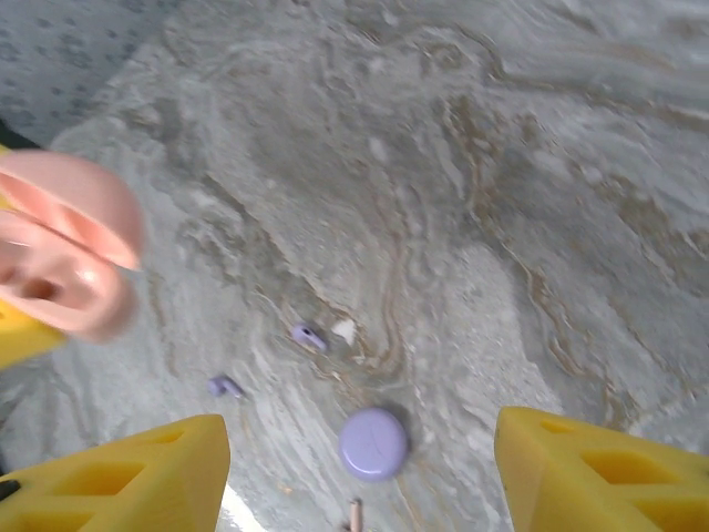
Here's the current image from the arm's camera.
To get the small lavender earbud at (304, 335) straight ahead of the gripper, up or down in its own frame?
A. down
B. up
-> A
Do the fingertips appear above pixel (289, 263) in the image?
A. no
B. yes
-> A
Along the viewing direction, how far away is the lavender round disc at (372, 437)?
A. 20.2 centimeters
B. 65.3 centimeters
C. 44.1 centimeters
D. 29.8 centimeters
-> D
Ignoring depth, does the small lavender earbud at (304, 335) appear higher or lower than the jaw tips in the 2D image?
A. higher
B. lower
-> A
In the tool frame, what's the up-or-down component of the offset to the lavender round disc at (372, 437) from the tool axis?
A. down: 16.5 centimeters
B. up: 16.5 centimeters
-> A
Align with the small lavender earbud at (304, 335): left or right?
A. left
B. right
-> A
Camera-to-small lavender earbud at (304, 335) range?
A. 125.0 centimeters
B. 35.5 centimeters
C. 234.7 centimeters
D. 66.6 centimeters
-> B
